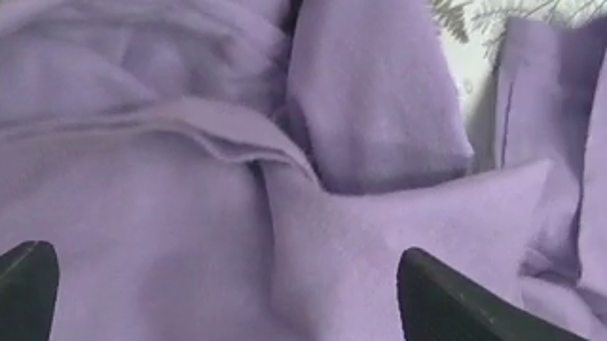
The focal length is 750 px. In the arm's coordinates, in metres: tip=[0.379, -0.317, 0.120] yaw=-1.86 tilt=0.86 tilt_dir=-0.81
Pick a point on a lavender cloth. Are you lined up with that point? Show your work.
Lavender cloth: at (228, 150)
Going straight down, the gripper lands at: (127, 214)
Error right in the image ≈ 0.021 m
Error up in the image ≈ 0.017 m
Image right, in the arm's axes = (cos(yaw), sin(yaw)) = (cos(-1.86), sin(-1.86)) = (-0.285, -0.958)
Image up, in the arm's axes = (-sin(yaw), cos(yaw)) = (0.958, -0.285)
Move = error right × image right + error up × image up = 0.021 × (-0.285, -0.958) + 0.017 × (0.958, -0.285) = (0.010, -0.025) m
Target = tip + move = (0.379, -0.317) + (0.010, -0.025) = (0.389, -0.342) m
Distance to move = √(0.010² + (-0.025)²) = 0.027 m
Lined up (within 0.02 m)? 0.027 ≥ 0.02, so no
